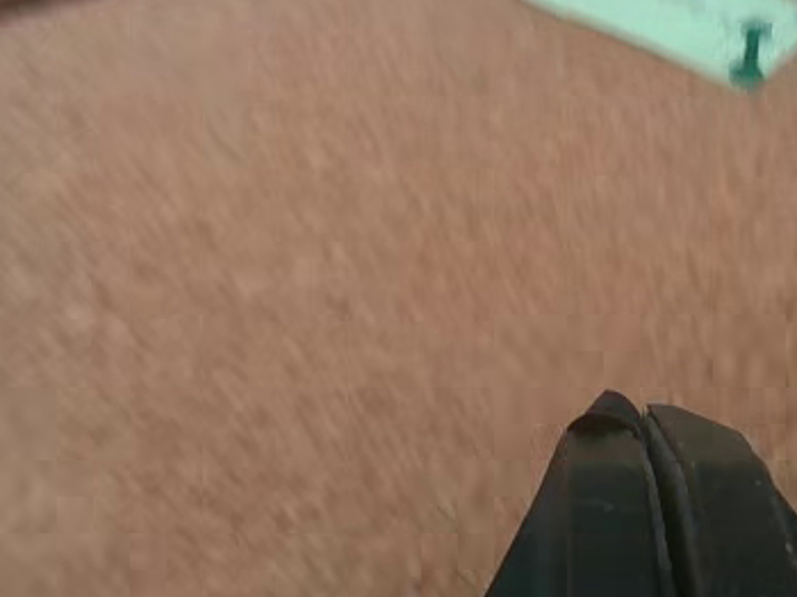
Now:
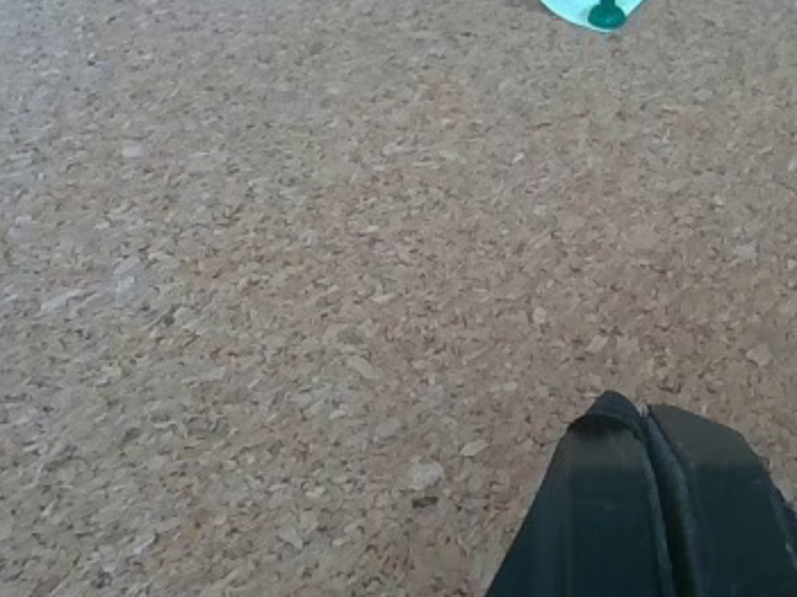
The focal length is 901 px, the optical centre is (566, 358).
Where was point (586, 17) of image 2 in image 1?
[728, 75]
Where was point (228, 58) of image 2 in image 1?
[400, 86]
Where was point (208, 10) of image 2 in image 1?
[384, 42]
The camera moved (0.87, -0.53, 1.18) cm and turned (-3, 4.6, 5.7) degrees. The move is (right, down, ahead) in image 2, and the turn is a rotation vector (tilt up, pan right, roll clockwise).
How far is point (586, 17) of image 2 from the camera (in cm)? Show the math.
In image 1: (728, 75)
Lens distortion: small
Without the rotation = (728, 75) rotated by (3, -4.6, -5.7) degrees = (625, 14)
Shift in x = 625 - 586 = 39 px
Pixels from centre = 625 - 566 = 59 px
Depth = (focal length * move right - pixels from centre * move ahead) / shift = (901 * 0.87 - 59 * 1.18) / 39 = (783.87 - 69.62) / 39 = 714.25 / 39 = 18.3 cm
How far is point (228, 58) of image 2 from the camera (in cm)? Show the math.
In image 1: (400, 86)
Lens distortion: small
Without the rotation = (400, 86) rotated by (3, -4.6, -5.7) degrees = (291, 50)
Shift in x = 291 - 228 = 63 px
Pixels from centre = 291 - 566 = -275 px
Depth = (focal length * move right - pixels from centre * move ahead) / shift = (901 * 0.87 - (-275) * 1.18) / 63 = (783.87 - (-324.5)) / 63 = 1108.37 / 63 = 17.6 cm
